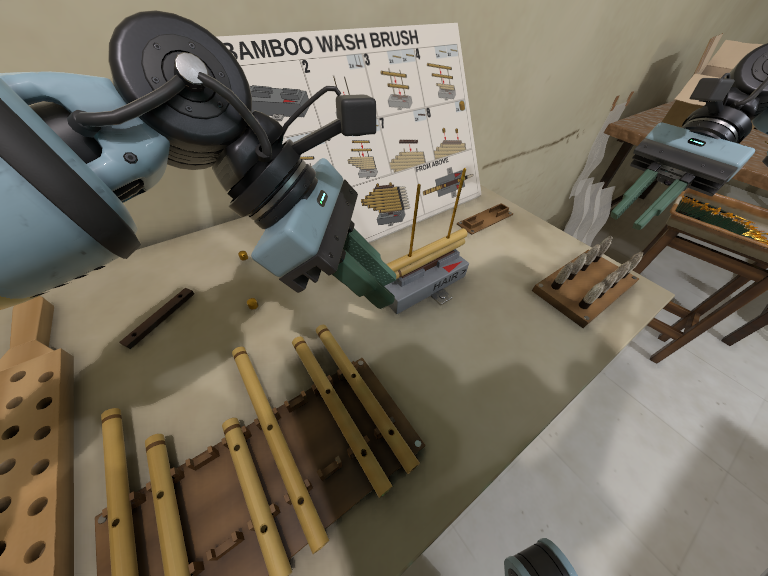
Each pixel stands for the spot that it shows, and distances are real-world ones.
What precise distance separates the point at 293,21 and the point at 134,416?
55.4 centimetres

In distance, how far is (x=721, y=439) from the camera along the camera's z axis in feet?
3.510

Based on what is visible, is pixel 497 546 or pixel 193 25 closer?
pixel 193 25

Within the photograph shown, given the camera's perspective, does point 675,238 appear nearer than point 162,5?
No

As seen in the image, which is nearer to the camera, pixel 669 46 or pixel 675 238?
pixel 675 238

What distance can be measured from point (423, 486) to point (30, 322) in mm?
500

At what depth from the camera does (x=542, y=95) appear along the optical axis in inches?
34.03

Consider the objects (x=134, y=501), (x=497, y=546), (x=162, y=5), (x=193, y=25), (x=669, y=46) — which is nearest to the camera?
(x=193, y=25)

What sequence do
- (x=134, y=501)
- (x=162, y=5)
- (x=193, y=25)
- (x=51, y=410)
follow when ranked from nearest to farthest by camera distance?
(x=193, y=25) → (x=134, y=501) → (x=51, y=410) → (x=162, y=5)

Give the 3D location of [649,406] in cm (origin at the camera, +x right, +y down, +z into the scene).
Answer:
(104.1, 46.4, 114.4)

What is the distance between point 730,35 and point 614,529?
2242mm

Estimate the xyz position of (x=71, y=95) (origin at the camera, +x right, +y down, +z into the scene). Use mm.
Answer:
(-151, -93, 141)

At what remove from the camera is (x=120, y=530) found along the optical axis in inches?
8.89

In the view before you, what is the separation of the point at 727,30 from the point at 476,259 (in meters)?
2.025

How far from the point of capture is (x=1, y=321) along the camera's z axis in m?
0.382

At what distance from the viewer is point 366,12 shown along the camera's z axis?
47.3 cm

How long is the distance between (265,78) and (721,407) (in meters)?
1.830

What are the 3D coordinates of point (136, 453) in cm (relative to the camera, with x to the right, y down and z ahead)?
(-24.2, 16.2, 28.5)

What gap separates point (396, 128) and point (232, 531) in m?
0.554

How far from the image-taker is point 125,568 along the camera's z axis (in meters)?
0.212

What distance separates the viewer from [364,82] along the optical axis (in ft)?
1.473

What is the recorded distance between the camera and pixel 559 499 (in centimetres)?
93.2

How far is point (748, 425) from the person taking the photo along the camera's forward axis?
1107 millimetres
